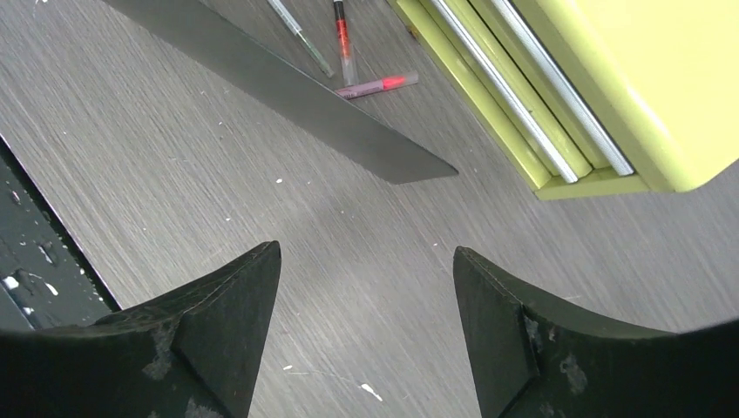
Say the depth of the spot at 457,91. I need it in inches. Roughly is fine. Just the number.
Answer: 16
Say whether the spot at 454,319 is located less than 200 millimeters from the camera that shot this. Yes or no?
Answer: No.
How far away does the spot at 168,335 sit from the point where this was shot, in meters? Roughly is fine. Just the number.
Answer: 0.07
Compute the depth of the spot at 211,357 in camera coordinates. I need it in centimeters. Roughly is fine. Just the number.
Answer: 9
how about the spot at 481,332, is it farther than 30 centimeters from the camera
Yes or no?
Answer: No.
